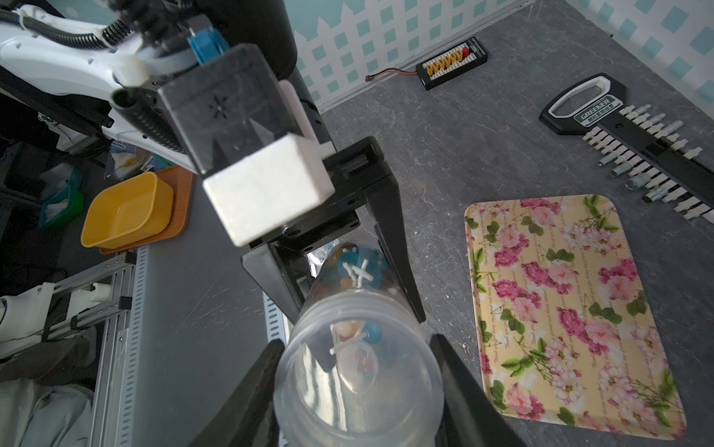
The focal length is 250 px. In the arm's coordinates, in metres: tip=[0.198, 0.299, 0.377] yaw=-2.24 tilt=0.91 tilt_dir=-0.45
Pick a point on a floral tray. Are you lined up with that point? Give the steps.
Floral tray: pixel (576, 367)
Where the gripper would land if it went straight down: (352, 359)
Gap right in the image ≈ 0.223 m
Gap up in the image ≈ -0.025 m
Image right, in the arm's axes = (cos(yaw), sin(yaw)) = (cos(-2.24), sin(-2.24)) = (-0.620, -0.784)
Image up, in the arm's axes = (-sin(yaw), cos(yaw)) = (0.784, -0.620)
Move = gap right · image right + gap up · image up = 0.223 · (-0.620, -0.784) + (-0.025) · (0.784, -0.620) = (-0.158, -0.159) m
Goal = tip + move = (0.198, 0.299) + (-0.158, -0.159) = (0.040, 0.140) m
Length of the move = √((-0.158)² + (-0.159)²) = 0.224 m
Lined up (within 0.02 m)? 0.224 ≥ 0.02, so no
